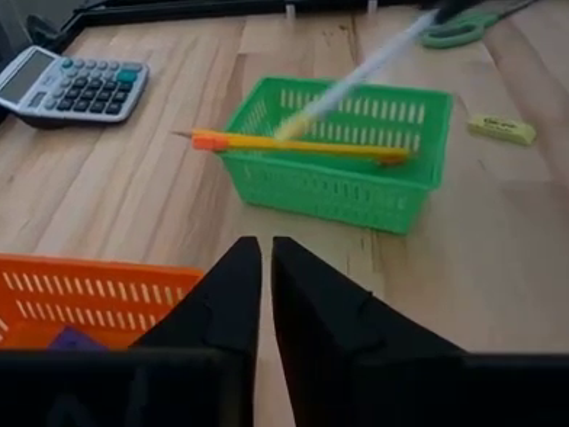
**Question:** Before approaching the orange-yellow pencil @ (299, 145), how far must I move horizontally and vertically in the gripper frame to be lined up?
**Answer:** right: 3.9 cm, then down: 3.5 cm

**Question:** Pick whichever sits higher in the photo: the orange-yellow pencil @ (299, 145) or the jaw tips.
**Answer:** the orange-yellow pencil @ (299, 145)

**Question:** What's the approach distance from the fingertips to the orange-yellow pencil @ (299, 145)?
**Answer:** 22.6 cm

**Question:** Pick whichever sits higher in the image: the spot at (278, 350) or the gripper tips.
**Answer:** the gripper tips

